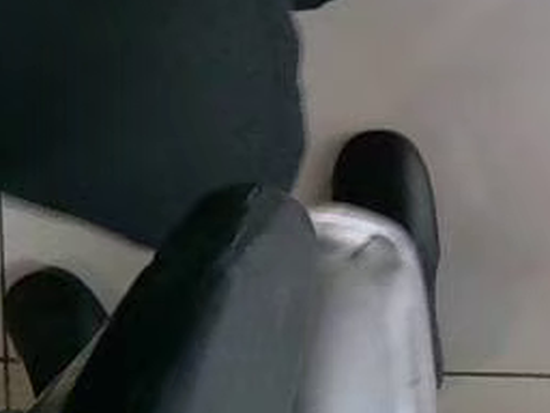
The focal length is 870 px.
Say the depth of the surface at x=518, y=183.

0.579 metres.

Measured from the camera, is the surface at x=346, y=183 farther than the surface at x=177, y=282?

Yes.

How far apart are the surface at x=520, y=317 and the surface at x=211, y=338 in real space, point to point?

0.555 metres.

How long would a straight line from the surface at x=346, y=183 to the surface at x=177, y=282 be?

0.506 metres.

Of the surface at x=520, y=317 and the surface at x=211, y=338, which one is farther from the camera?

The surface at x=520, y=317.

